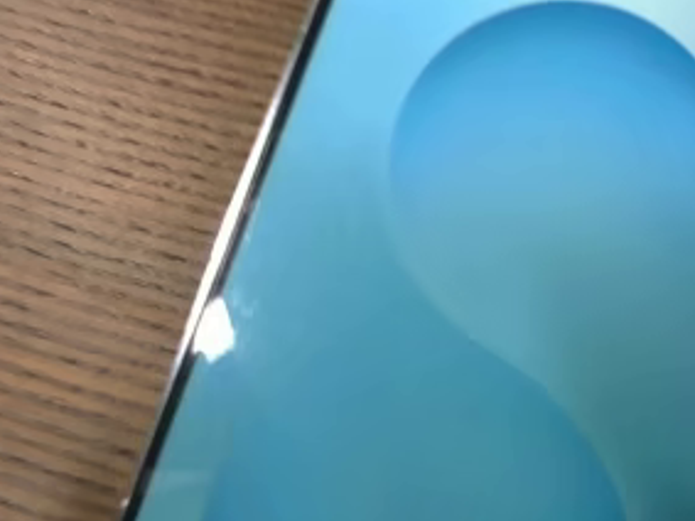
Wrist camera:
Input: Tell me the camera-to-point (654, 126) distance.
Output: around 0.093 m
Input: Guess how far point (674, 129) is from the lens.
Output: around 0.093 m
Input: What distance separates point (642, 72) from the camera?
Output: around 0.094 m
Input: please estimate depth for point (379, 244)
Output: around 0.097 m
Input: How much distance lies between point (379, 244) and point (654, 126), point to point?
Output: around 0.035 m
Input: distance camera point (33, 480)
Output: around 0.107 m
